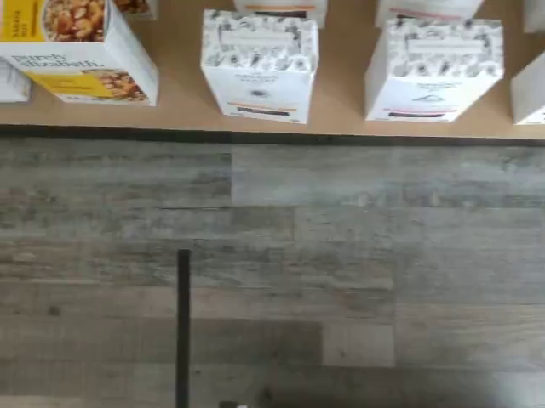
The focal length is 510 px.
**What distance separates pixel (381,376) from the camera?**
I'd say 75.3 cm.

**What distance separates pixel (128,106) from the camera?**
I'd say 73.3 cm.

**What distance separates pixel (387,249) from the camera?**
I'd say 77.3 cm.

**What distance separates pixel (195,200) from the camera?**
I'd say 79.3 cm.

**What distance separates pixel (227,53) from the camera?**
I'd say 54.9 cm.

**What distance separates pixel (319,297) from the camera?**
I'd say 76.9 cm.

